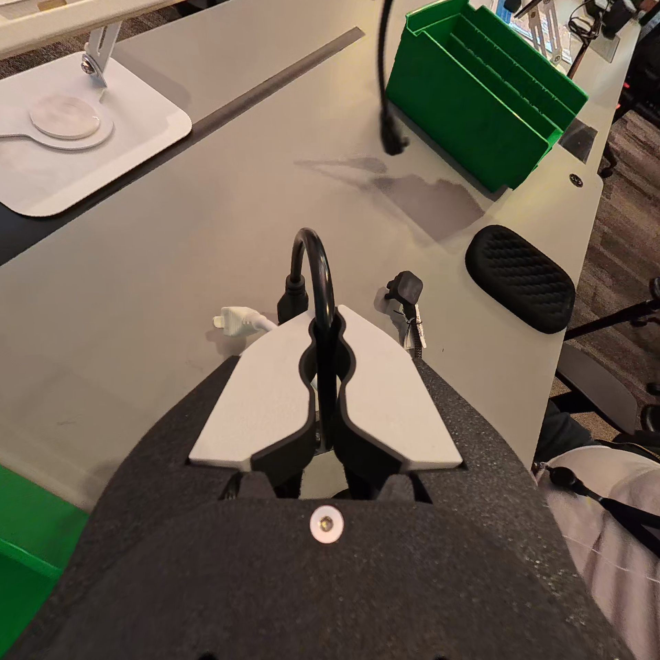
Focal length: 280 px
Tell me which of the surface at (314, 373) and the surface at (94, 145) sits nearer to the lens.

It's the surface at (314, 373).

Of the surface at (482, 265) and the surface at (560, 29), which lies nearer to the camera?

The surface at (482, 265) is closest.

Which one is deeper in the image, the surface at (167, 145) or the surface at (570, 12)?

Looks like the surface at (570, 12).

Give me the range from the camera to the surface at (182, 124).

I'd estimate 0.355 m.

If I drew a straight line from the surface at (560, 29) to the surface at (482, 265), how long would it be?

Estimated: 1.105 m.

